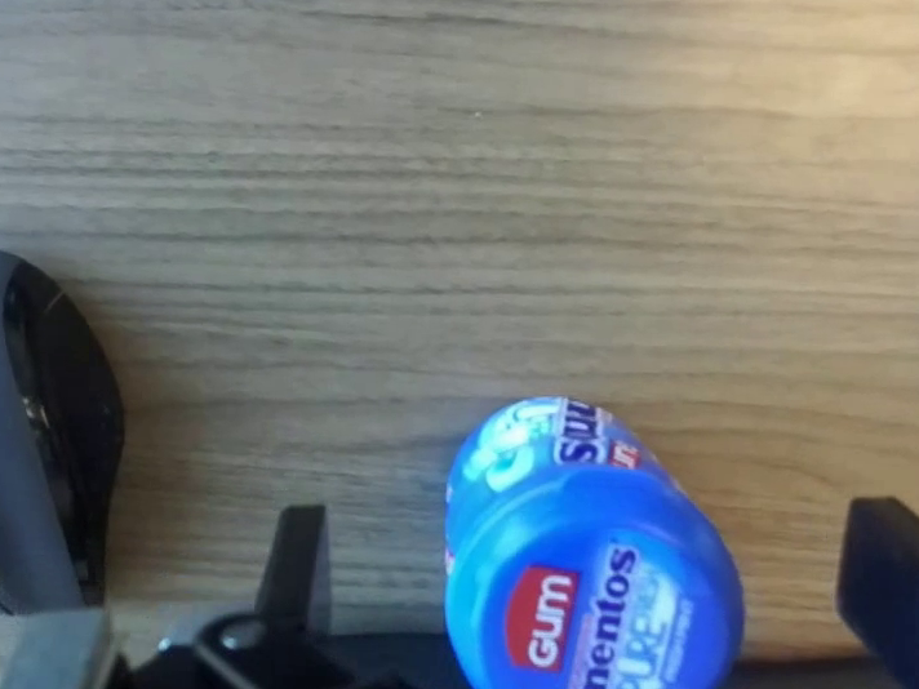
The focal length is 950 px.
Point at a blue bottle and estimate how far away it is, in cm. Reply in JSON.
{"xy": [594, 582], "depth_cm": 16.3}
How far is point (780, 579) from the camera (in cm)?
27.5
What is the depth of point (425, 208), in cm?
25.8
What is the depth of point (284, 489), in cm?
27.7
